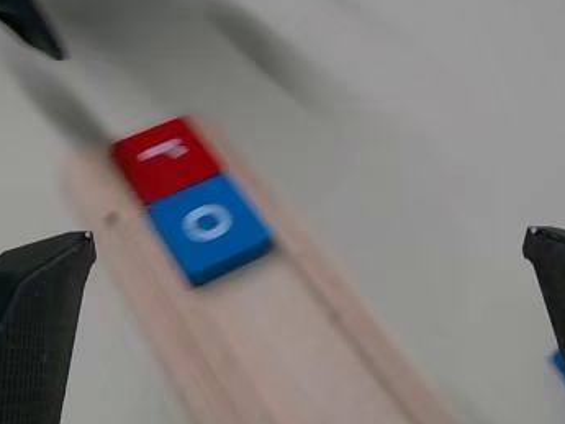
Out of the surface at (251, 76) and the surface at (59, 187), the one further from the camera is the surface at (251, 76).
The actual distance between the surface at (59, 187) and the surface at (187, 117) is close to 5.8 centimeters.
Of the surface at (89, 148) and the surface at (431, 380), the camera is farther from the surface at (89, 148).
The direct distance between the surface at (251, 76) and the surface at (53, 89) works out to 8.3 centimeters.
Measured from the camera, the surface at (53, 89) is 26.1 centimeters away.
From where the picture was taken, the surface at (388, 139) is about 25.4 centimeters away.
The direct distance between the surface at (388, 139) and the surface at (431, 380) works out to 9.8 centimeters.
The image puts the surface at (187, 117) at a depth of 25.6 centimeters.
